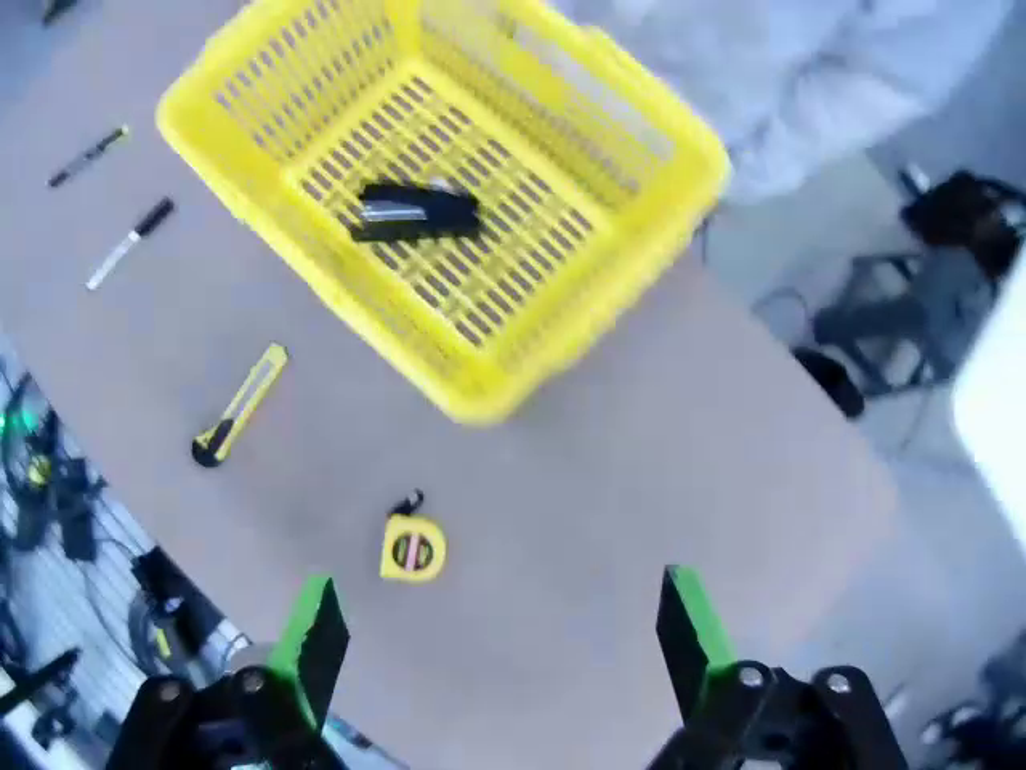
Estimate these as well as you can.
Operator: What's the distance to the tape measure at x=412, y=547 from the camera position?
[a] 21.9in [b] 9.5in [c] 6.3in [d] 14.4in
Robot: [a] 21.9in
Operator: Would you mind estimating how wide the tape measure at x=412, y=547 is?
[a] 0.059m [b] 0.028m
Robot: [a] 0.059m
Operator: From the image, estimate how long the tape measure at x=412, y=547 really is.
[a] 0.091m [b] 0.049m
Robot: [a] 0.091m
